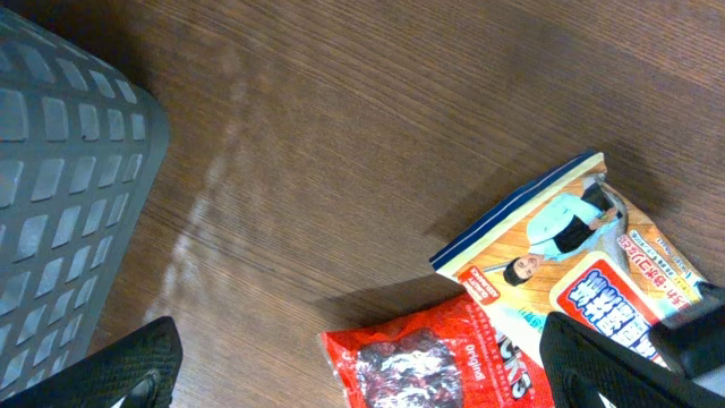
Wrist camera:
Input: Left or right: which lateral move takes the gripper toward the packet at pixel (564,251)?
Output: Right
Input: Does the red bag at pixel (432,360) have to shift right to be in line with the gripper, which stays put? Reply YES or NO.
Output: NO
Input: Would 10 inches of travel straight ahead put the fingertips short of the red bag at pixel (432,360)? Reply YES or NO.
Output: NO
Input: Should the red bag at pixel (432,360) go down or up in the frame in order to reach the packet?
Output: Up
